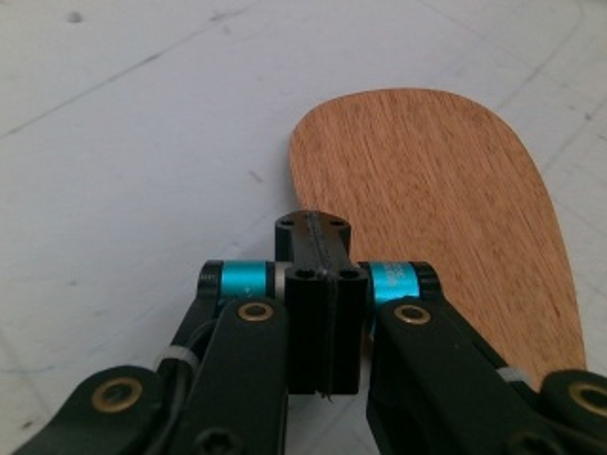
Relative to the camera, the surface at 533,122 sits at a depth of 15.5 centimeters.
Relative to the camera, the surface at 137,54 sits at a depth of 14.6 centimeters.
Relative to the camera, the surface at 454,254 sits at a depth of 10.2 centimeters.
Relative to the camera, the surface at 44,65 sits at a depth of 13.8 centimeters.
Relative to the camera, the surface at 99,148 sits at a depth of 12.4 centimeters.
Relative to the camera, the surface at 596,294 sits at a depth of 12.3 centimeters.
